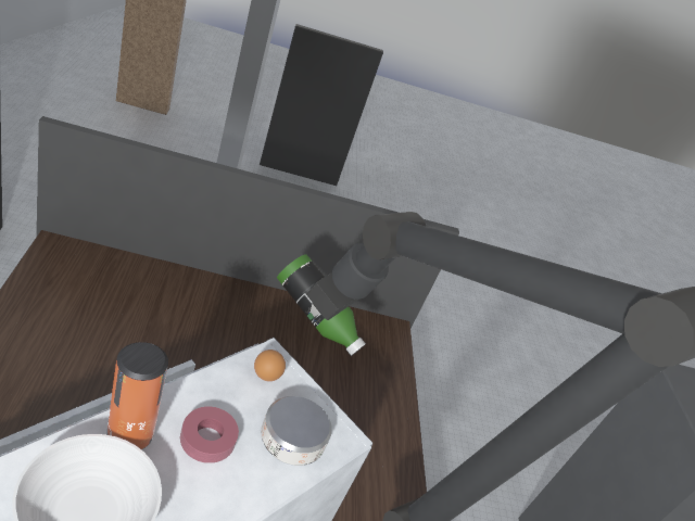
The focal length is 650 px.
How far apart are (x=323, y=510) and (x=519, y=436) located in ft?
1.00

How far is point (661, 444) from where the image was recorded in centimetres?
158.2

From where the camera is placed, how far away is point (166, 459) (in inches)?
29.00

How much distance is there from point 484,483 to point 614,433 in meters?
1.13

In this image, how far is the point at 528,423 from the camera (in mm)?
719

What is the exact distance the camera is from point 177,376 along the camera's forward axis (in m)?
1.07

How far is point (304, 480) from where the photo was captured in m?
0.77

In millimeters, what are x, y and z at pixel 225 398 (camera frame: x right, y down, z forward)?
(-159, 179, 830)

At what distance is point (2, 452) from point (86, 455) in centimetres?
28.2

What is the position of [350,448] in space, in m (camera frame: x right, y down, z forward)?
(0.003, 0.242, 0.832)

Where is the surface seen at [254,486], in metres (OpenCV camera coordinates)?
(-0.108, 0.263, 0.746)

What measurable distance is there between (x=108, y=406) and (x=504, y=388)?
191.4 centimetres

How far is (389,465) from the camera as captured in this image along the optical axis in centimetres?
125.7

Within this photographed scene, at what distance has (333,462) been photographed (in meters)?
0.81

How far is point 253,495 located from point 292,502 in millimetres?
48

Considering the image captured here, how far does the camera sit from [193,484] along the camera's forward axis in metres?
0.72

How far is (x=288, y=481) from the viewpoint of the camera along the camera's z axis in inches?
30.14
